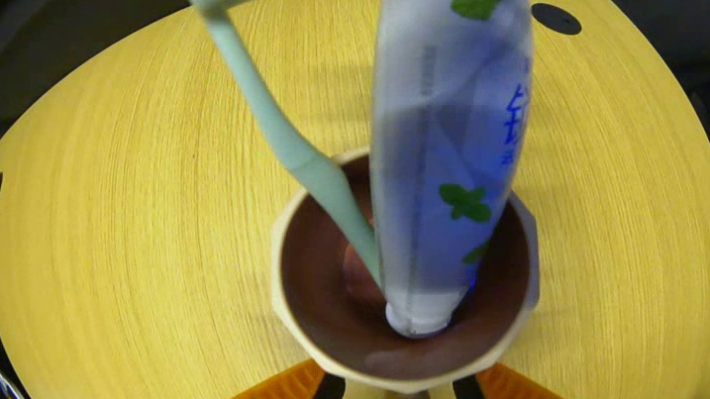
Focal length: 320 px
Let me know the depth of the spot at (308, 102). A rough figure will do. 0.22 m
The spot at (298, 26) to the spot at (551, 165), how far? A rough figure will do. 0.25 m
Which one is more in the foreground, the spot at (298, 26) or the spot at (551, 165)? The spot at (551, 165)
